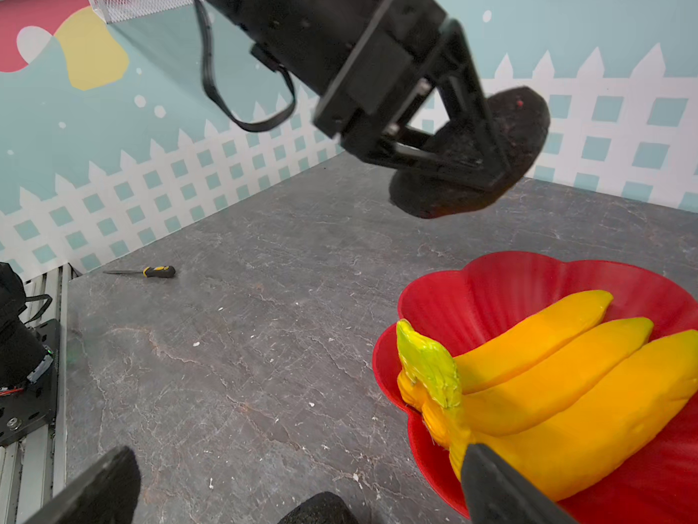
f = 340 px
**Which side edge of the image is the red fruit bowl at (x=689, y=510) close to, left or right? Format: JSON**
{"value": "right"}

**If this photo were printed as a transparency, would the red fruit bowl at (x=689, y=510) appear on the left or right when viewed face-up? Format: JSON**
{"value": "right"}

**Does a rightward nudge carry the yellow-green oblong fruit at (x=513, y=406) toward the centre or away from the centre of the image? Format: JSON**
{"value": "away from the centre"}

